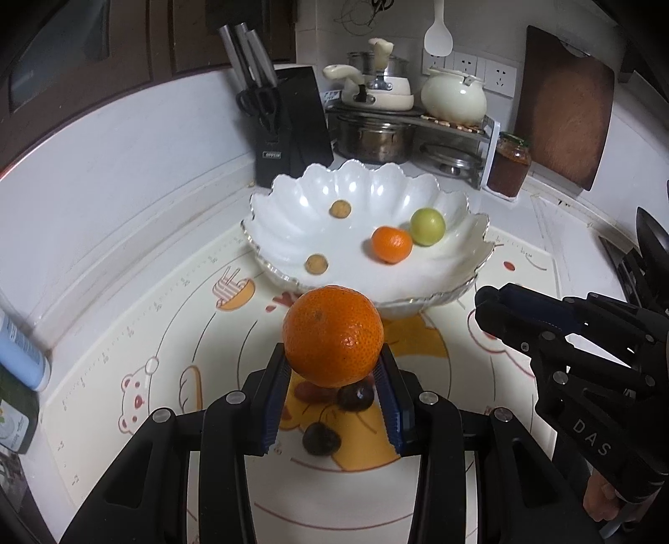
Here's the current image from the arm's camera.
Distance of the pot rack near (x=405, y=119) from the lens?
45.1 cm.

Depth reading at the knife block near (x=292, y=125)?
36.7 cm.

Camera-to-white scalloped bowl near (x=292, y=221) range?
33.6 cm.

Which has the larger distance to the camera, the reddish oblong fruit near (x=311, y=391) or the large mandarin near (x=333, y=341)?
The reddish oblong fruit.

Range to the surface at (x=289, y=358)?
10.3 cm.

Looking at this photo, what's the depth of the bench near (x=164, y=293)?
27.7 cm.

